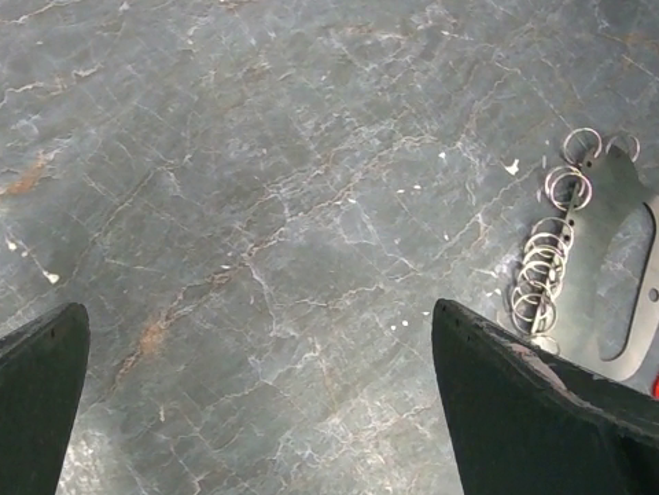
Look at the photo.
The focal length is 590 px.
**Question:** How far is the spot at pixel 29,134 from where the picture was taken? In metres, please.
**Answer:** The depth is 0.281 metres.

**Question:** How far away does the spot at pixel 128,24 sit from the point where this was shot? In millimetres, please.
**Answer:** 305 millimetres.

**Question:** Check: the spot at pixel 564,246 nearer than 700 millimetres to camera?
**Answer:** Yep.

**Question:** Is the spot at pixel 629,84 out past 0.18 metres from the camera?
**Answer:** Yep.

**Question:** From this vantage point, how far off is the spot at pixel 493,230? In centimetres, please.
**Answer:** That's 35.5 centimetres.

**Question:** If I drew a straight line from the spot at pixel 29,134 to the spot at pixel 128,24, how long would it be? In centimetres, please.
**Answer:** About 8.0 centimetres apart.

